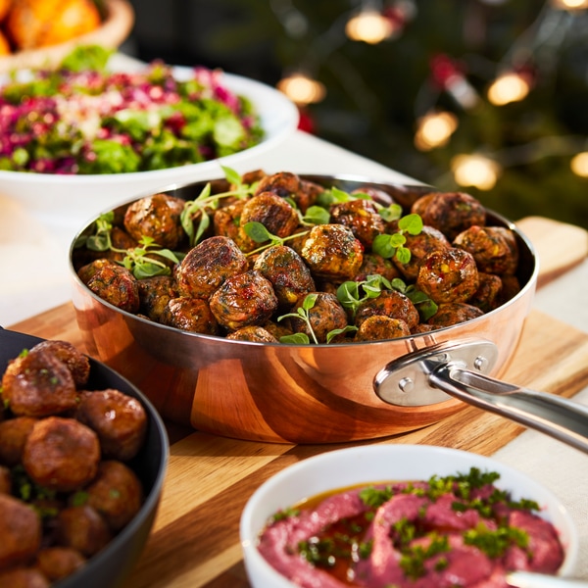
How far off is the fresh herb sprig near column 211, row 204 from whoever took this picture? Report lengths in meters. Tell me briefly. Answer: The camera is 0.703 metres from the fresh herb sprig near column 211, row 204.
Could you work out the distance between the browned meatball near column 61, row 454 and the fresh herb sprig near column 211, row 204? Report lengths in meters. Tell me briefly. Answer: I'd say 0.218 metres.
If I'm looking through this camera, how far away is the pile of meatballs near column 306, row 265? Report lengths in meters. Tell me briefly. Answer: I'd say 0.647 metres.
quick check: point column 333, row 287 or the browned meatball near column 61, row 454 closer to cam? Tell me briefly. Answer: That's the browned meatball near column 61, row 454.
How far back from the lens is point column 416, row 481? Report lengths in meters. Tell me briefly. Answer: 0.564 metres.
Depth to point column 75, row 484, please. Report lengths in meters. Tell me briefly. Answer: Close to 0.527 metres.
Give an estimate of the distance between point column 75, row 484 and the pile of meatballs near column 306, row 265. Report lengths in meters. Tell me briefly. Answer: 0.178 metres or so.
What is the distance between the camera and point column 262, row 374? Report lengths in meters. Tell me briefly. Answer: Its depth is about 0.597 metres.
